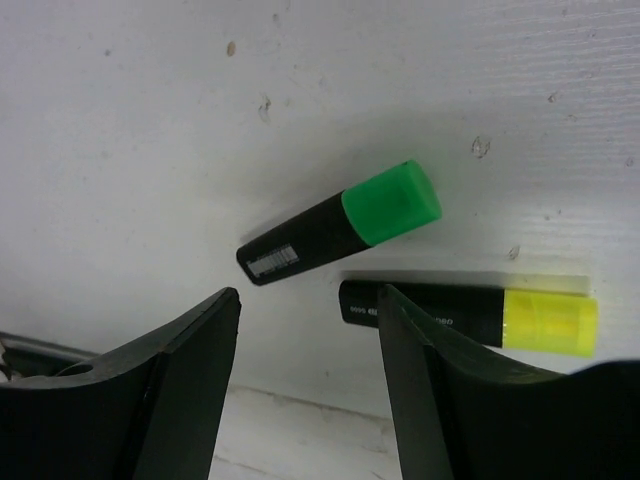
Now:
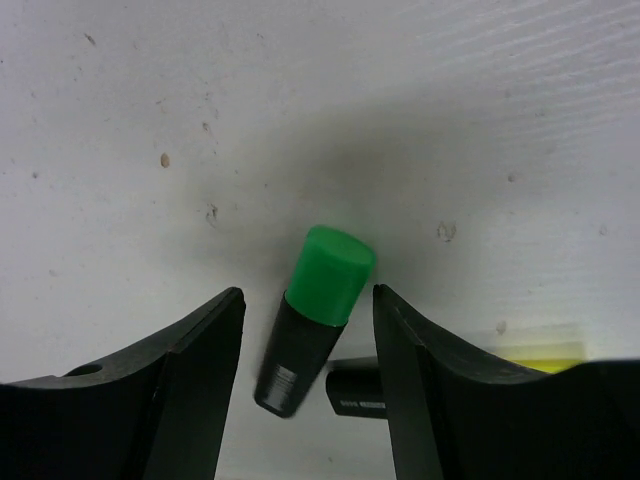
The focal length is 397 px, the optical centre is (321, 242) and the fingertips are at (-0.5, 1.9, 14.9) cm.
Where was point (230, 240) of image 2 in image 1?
[277, 135]
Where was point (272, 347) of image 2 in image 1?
[291, 226]
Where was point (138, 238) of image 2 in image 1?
[190, 126]
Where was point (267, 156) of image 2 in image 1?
[327, 53]
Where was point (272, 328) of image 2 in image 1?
[302, 212]
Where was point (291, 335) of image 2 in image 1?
[324, 231]
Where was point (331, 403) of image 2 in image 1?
[341, 309]
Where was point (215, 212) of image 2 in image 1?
[268, 106]
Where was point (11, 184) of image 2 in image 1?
[82, 60]
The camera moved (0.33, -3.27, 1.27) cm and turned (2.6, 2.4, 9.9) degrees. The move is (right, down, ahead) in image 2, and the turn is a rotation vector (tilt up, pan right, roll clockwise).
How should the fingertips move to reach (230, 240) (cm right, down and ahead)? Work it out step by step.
Match in image 1: (277, 135)
Lens distortion: small
Corrected for the turn = (277, 135) rotated by (-2.6, -2.4, -9.9) degrees = (245, 164)
Shift in y = 164 - 240 = -76 px
Pixels from centre = 164 - 242 = -78 px
Depth = (focal length · move down - pixels from centre · move ahead) / shift = (397 · (-3.27) - (-78) · 1.27) / (-76) = (-1298.19 - (-99.06)) / (-76) = -1199.13 / (-76) = 15.8 cm
Right of the camera = (x - centre x) · depth / focal length = (230 - 321) · 15.8 / 397 = -3.6 cm
Down from the camera = (y - centre y) · depth / focal length = (240 - 242) · 15.8 / 397 = -0.1 cm
From the fingertips = (right, down, depth) - fingertips = (-3.6, -0.1, 15.8) - (-0.5, 1.9, 14.9) = (-3.1, -2.0, 0.9) cm
If I closed now, would that point be between the fingertips? no
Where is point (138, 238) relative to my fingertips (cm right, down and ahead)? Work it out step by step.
Match in image 1: (190, 126)
Lens distortion: small
Corrected for the turn = (190, 126) rotated by (-2.6, -2.4, -9.9) degrees = (156, 169)
Shift in y = 169 - 238 = -69 px
Pixels from centre = 169 - 242 = -73 px
Depth = (focal length · move down - pixels from centre · move ahead) / shift = (397 · (-3.27) - (-73) · 1.27) / (-69) = (-1298.19 - (-92.71)) / (-69) = -1205.48 / (-69) = 17.5 cm
Right of the camera = (x - centre x) · depth / focal length = (138 - 321) · 17.5 / 397 = -8.1 cm
Down from the camera = (y - centre y) · depth / focal length = (238 - 242) · 17.5 / 397 = -0.2 cm
From the fingertips = (right, down, depth) - fingertips = (-8.1, -0.2, 17.5) - (-0.5, 1.9, 14.9) = (-7.6, -2.1, 2.6) cm
If I closed now, would that point be between the fingertips? no
